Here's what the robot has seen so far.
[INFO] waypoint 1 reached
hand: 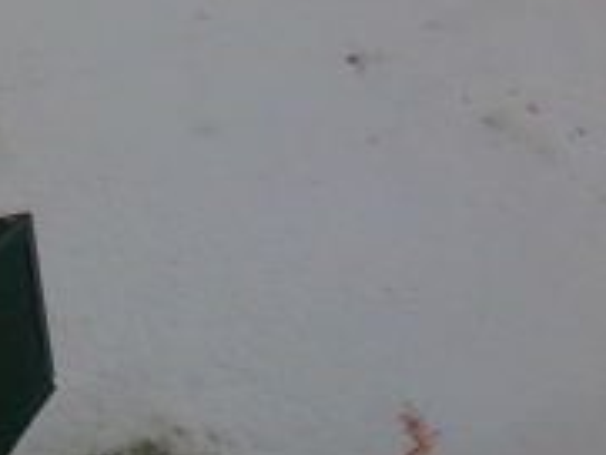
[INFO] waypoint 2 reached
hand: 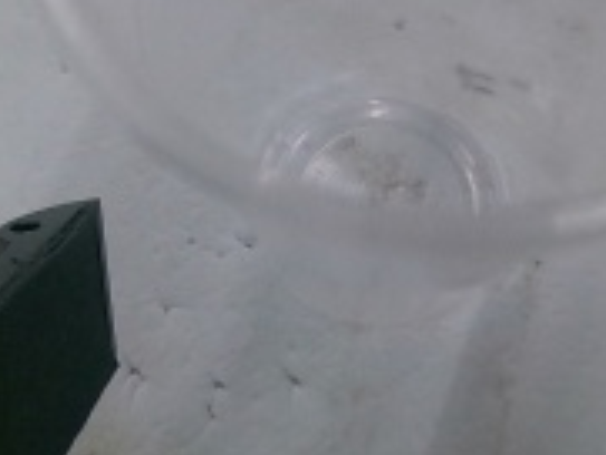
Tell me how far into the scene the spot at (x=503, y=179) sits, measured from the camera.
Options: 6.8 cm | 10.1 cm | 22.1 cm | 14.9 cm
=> 14.9 cm
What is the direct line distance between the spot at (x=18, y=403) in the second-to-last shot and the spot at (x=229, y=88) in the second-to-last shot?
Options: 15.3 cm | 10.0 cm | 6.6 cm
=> 15.3 cm
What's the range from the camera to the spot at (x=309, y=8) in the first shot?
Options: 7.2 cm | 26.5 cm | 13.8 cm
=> 26.5 cm
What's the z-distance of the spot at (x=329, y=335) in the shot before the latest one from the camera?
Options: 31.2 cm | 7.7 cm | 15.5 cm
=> 15.5 cm
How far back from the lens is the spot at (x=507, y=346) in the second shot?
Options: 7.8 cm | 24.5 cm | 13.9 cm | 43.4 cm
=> 13.9 cm
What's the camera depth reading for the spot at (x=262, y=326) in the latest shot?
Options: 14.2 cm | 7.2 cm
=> 14.2 cm
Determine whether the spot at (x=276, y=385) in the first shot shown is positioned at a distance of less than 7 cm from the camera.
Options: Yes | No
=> No
